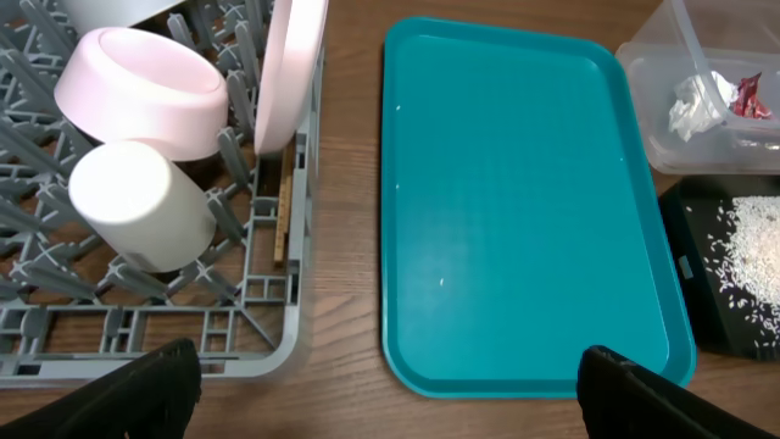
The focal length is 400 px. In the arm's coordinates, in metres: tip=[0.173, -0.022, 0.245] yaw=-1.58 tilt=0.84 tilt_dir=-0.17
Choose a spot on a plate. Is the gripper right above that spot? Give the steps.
Plate: pixel (293, 73)
Spot straight below the gripper: (333, 371)
Error right in the image ≈ -0.043 m
Error up in the image ≈ 0.167 m
Image right, in the arm's axes = (cos(yaw), sin(yaw)) = (cos(-1.58), sin(-1.58)) = (-0.009, -1.000)
Image up, in the arm's axes = (-sin(yaw), cos(yaw)) = (1.000, -0.009)
Move = error right * image right + error up * image up = -0.043 * (-0.009, -1.000) + 0.167 * (1.000, -0.009) = (0.167, 0.041) m
Target = tip + move = (0.173, -0.022) + (0.167, 0.041) = (0.340, 0.019) m
Length of the move = sqrt(0.167^2 + 0.041^2) = 0.172 m
Lined up (within 0.02 m)? 0.172 >= 0.02, so no
